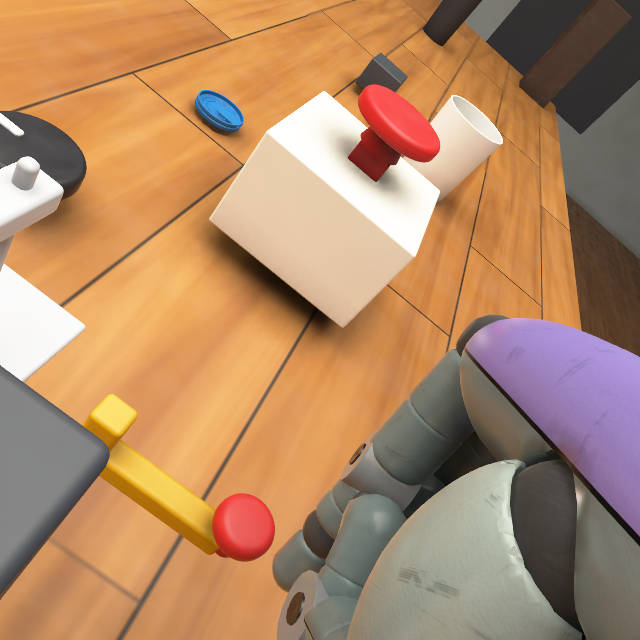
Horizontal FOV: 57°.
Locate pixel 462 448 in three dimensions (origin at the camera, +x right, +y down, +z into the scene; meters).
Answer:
(0.036, 0.033, 0.150)

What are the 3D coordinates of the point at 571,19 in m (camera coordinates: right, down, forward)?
(0.842, -1.006, 1.965)

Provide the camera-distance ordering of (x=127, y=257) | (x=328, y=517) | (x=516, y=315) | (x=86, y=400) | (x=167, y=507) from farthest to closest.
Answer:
(x=516, y=315) → (x=127, y=257) → (x=86, y=400) → (x=167, y=507) → (x=328, y=517)

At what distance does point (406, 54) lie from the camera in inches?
42.81

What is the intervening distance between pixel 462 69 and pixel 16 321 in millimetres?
1302

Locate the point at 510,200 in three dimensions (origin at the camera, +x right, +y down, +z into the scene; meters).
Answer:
(0.295, -0.185, 0.911)

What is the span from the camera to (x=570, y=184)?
4.640 meters

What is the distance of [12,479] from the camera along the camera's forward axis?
2.19 inches

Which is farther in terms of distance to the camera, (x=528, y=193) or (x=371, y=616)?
(x=528, y=193)

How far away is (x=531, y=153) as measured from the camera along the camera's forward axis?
119.3 centimetres

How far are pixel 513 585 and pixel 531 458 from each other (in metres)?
0.021

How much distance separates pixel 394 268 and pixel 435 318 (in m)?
0.181

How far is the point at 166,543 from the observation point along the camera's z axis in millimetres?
270

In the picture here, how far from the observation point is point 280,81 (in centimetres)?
67.0

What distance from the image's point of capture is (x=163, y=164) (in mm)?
445

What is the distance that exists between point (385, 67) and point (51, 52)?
451 millimetres

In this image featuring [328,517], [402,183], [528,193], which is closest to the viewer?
[328,517]

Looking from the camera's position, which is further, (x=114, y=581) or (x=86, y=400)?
(x=86, y=400)

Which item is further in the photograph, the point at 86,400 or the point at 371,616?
the point at 86,400

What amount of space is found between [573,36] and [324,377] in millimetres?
1481

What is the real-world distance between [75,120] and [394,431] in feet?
1.234

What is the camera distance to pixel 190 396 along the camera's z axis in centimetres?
32.9

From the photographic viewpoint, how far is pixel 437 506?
0.085 metres
